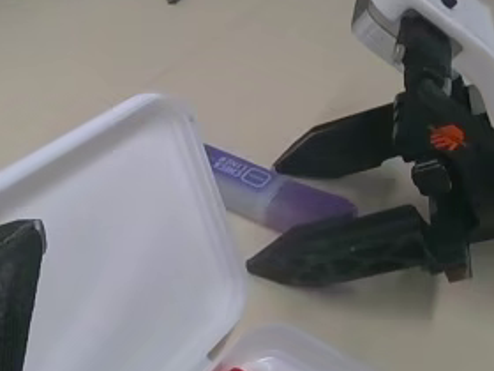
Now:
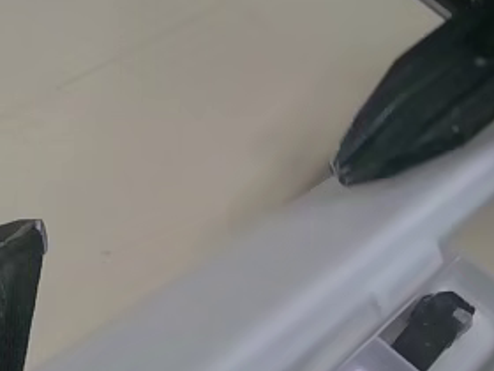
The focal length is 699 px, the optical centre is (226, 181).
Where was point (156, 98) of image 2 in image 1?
hidden
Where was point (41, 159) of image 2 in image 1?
out of view
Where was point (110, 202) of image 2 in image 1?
out of view
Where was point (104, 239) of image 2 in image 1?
out of view
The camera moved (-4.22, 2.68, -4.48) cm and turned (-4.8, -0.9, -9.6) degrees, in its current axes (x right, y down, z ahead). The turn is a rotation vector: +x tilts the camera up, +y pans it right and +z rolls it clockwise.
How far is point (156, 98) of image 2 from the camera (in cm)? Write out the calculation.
In image 1: hidden, so can't triangulate
Estimated depth ≈ 34.3 cm
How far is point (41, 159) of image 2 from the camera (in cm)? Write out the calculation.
In image 1: out of view, so can't triangulate
Estimated depth ≈ 29.9 cm
